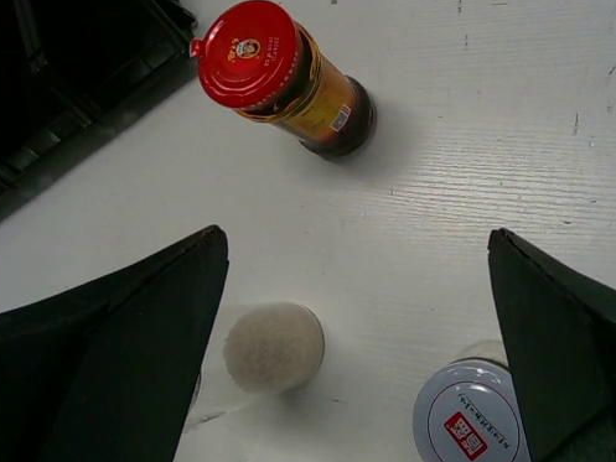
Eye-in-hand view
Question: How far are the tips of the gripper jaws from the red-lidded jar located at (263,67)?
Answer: About 6.0 in.

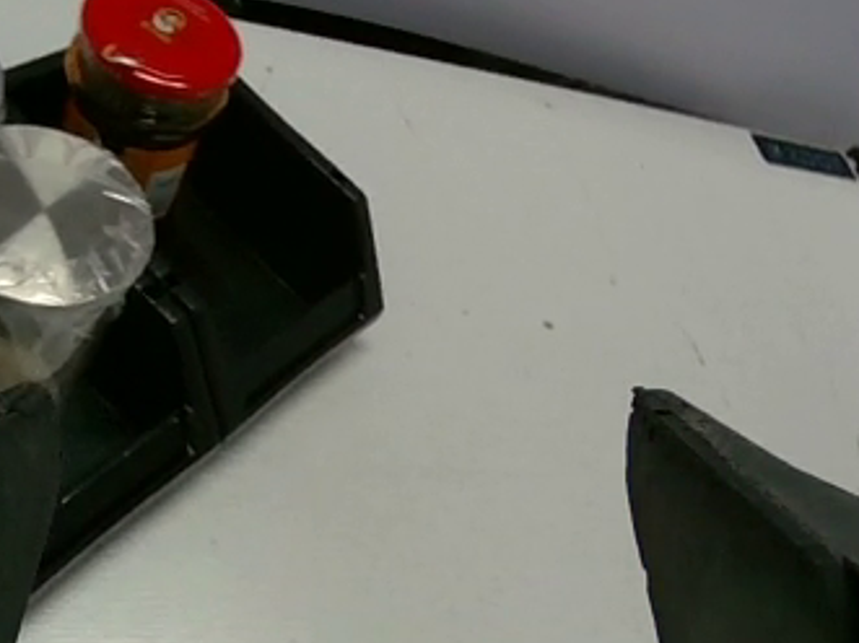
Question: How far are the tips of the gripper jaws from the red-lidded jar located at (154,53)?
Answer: About 11.0 in.

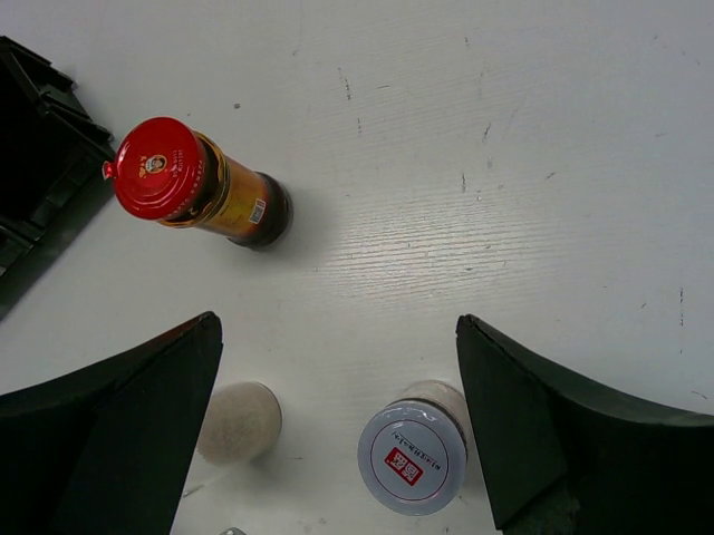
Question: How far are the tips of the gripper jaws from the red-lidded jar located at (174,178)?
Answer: About 6.7 in.

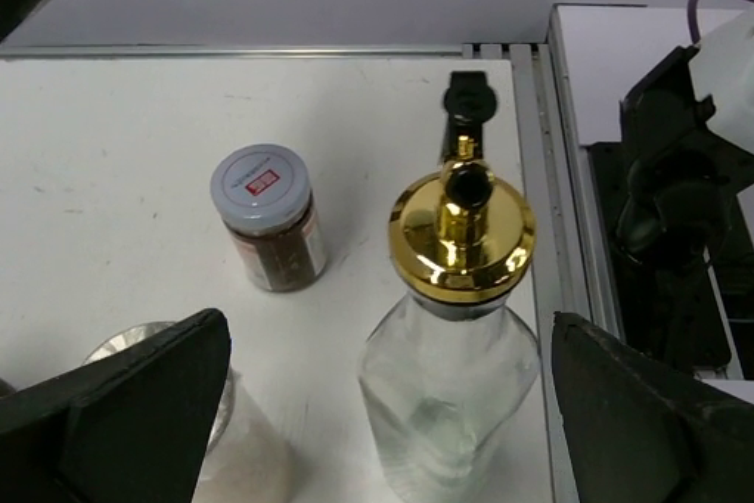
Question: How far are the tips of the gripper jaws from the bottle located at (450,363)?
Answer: About 1.2 in.

